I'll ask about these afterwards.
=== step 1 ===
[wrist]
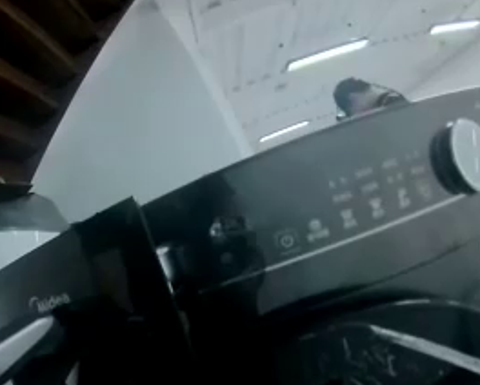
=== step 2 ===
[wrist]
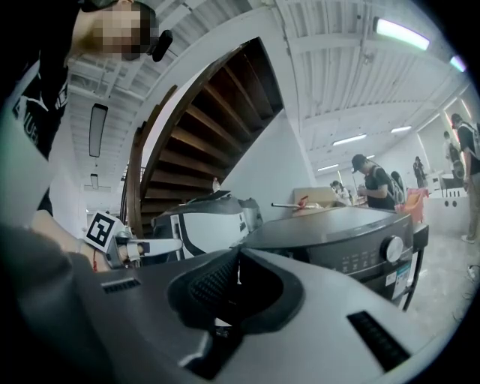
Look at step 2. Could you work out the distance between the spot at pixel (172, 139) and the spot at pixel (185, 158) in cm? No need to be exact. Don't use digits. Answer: Thirty-four centimetres.
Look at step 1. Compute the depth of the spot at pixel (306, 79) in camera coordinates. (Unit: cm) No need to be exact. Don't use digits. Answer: Four hundred twenty-two centimetres.
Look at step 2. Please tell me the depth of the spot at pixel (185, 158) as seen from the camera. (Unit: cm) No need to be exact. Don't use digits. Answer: One hundred thirty-one centimetres.
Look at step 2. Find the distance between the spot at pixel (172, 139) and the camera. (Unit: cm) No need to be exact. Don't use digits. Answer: Ninety-nine centimetres.
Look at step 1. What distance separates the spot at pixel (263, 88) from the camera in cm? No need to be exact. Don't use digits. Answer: Four hundred twenty-four centimetres.
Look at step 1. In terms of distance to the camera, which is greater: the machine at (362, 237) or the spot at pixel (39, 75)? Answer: The spot at pixel (39, 75).
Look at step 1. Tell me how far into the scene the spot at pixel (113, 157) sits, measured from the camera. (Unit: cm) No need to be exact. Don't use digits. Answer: One hundred sixty-seven centimetres.
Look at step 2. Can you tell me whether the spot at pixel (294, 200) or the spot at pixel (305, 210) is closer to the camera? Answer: The spot at pixel (305, 210).
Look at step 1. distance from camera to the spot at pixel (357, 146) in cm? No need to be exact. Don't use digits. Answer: Twenty-five centimetres.
